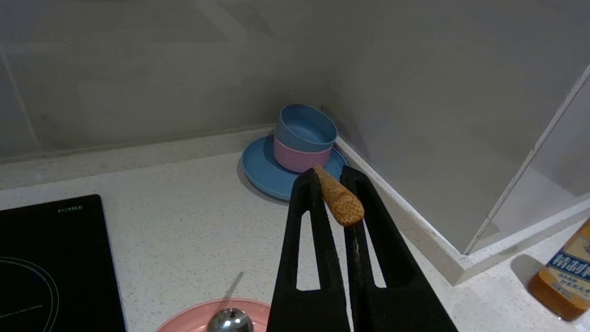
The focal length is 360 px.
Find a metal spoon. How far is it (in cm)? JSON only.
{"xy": [231, 327], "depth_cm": 39.7}
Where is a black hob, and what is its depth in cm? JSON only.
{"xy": [23, 293], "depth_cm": 40.7}
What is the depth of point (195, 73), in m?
0.60
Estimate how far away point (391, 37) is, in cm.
53.8
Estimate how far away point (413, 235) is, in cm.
57.1
